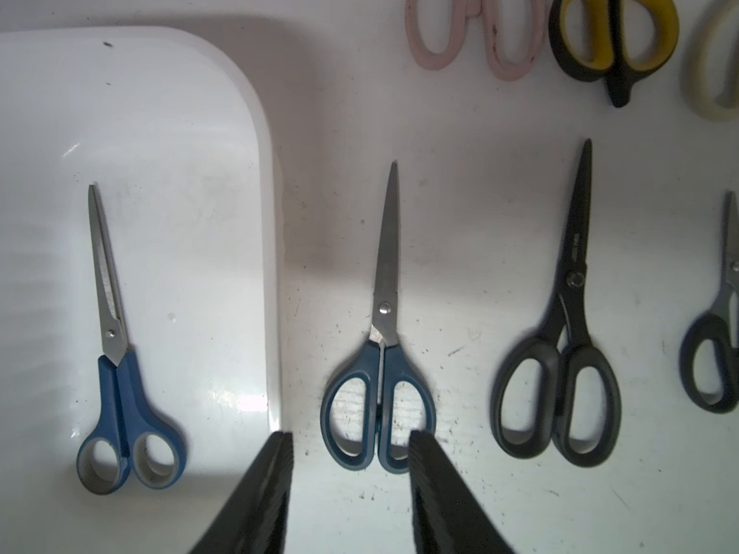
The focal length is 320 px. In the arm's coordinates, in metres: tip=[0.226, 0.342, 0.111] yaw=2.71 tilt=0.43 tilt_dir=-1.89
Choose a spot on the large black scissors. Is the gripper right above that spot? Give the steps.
Large black scissors: pixel (562, 366)
Where the gripper would land: (354, 350)
Error right in the picture ≈ 0.121 m
Error up in the picture ≈ -0.006 m
Picture right, in the arm's axes = (cos(yaw), sin(yaw)) = (cos(2.71), sin(2.71)) = (-0.908, 0.418)
Picture up, in the arm's axes = (-sin(yaw), cos(yaw)) = (-0.418, -0.908)
Move = error right · picture right + error up · picture up = 0.121 · (-0.908, 0.418) + (-0.006) · (-0.418, -0.908) = (-0.107, 0.056) m
New position = tip + move = (0.226, 0.342) + (-0.107, 0.056) = (0.119, 0.398) m
Length of the move = √((-0.107)² + 0.056²) = 0.121 m
Lined up (within 0.02 m)? 0.121 ≥ 0.02, so no
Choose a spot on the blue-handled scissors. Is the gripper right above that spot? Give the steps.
Blue-handled scissors: pixel (130, 422)
Where the gripper would land: (354, 350)
Error right in the picture ≈ -0.132 m
Error up in the picture ≈ -0.041 m
Picture right, in the arm's axes = (cos(yaw), sin(yaw)) = (cos(2.71), sin(2.71)) = (-0.908, 0.418)
Picture up, in the arm's axes = (-sin(yaw), cos(yaw)) = (-0.418, -0.908)
Move = error right · picture right + error up · picture up = -0.132 · (-0.908, 0.418) + (-0.041) · (-0.418, -0.908) = (0.137, -0.018) m
New position = tip + move = (0.226, 0.342) + (0.137, -0.018) = (0.363, 0.324) m
Length of the move = √(0.137² + (-0.018)²) = 0.138 m
Lined up (within 0.02 m)? 0.138 ≥ 0.02, so no
